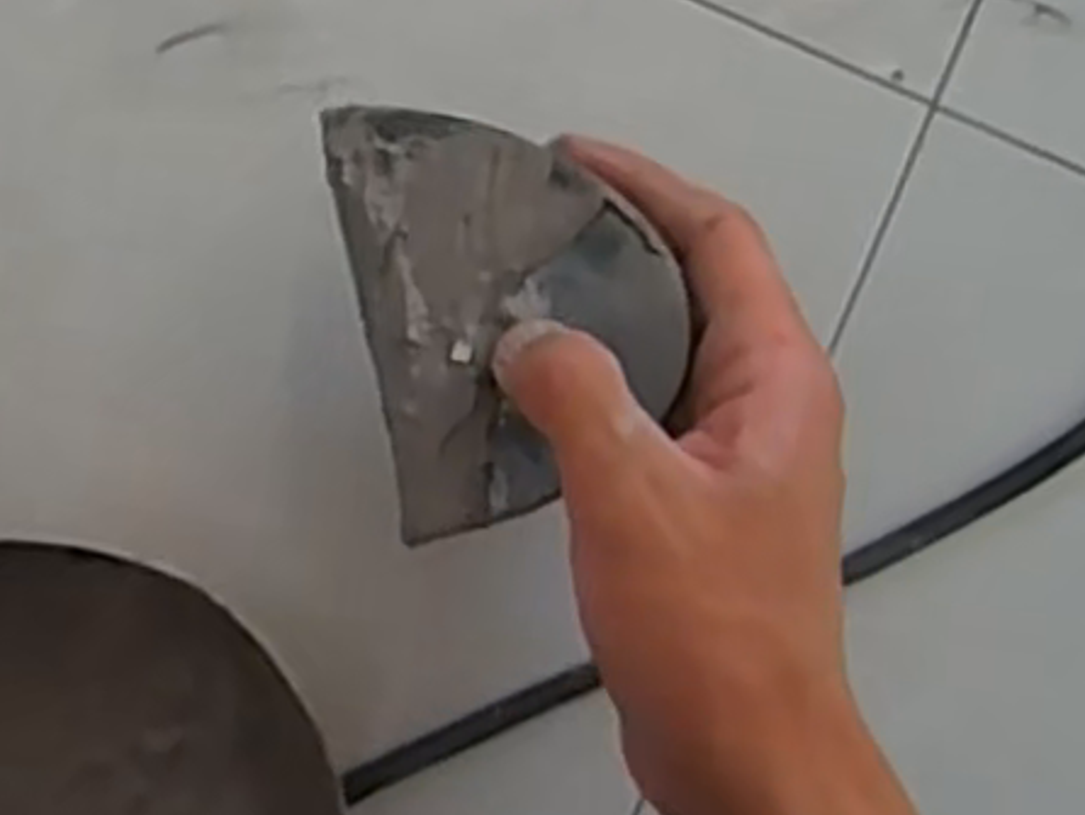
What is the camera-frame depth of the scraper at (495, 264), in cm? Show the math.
Opposite edges: (375, 106), (465, 535)
Real size across the line of sight ≈ 10.0 cm
Size in pixels = √((465 - 375)² + (535 - 106)²) = 438 px
Focal length ≈ 1600 px
Depth = focal length × real size / size in pixels = 1600 × 10.0 / 438 = 36.5 cm
